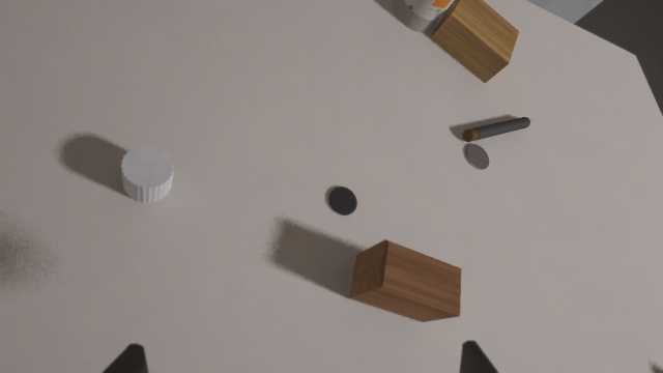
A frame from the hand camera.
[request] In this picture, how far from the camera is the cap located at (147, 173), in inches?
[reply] 7.1
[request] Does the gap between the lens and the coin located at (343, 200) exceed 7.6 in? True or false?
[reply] true
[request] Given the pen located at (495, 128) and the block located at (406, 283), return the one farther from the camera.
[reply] pen
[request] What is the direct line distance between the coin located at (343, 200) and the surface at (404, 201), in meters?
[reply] 0.049
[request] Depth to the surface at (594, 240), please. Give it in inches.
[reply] 13.3
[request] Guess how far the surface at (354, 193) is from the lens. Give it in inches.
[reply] 9.8
